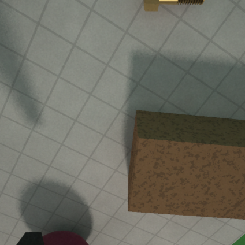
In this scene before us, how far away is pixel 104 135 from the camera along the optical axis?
13.0cm

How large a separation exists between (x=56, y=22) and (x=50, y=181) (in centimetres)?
8.7

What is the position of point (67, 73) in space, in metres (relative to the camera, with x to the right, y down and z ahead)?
(-0.025, -0.023, 0.116)

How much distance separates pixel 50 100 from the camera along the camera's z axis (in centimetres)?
12.2

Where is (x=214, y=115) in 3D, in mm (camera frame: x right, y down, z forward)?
(47, -4, 123)

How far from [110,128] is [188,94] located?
0.043 meters

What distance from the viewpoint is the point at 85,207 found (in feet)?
0.504

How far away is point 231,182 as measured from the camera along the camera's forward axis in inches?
4.25

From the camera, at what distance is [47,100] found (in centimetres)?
12.2

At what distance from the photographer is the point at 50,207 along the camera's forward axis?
15.4cm

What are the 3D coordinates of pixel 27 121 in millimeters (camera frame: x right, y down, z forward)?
(-48, 0, 128)

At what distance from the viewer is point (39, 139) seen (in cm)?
13.2

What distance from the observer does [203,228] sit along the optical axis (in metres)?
0.160

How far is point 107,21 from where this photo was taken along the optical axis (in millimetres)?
105
